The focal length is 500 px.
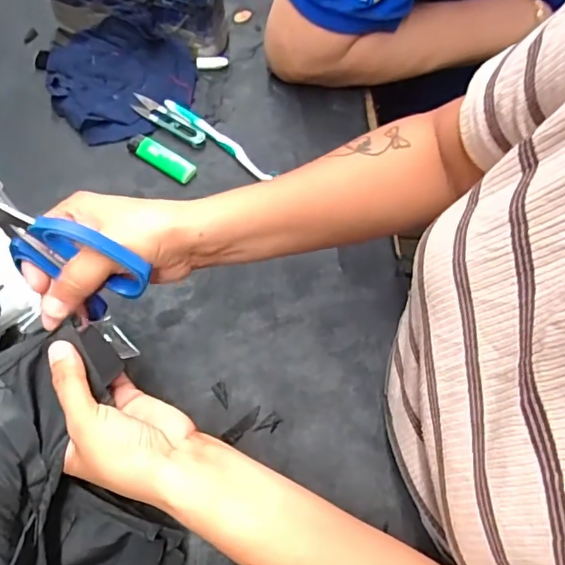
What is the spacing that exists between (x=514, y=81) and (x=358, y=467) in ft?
0.981

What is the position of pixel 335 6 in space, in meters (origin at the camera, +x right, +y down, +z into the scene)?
(0.046, -0.254, 0.486)

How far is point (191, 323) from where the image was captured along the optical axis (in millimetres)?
465

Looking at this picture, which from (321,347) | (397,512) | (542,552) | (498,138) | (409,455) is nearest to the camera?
(542,552)

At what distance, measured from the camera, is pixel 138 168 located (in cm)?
53.3

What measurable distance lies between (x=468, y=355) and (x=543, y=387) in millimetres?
48

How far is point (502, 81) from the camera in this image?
0.305 metres

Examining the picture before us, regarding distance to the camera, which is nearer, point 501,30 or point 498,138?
point 498,138

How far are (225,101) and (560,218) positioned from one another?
1.410ft

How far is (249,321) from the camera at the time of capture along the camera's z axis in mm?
470

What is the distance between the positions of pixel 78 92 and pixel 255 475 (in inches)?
18.69

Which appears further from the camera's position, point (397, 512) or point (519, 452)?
point (397, 512)

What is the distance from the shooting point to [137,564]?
1.122 ft

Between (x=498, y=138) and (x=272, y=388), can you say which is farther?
(x=272, y=388)

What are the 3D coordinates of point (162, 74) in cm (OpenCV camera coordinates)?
(-14.0, -24.1, 58.4)

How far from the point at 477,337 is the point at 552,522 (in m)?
0.087

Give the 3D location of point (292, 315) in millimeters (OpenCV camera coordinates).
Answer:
(8, 31, 477)

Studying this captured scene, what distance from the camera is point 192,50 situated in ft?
1.926

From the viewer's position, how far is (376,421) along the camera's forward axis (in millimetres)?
439

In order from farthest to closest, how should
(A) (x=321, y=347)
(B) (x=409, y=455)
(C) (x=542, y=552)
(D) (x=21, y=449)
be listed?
(A) (x=321, y=347), (B) (x=409, y=455), (D) (x=21, y=449), (C) (x=542, y=552)

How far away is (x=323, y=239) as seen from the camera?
369mm

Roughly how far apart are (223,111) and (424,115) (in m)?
0.267

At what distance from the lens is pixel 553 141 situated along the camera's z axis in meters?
0.252
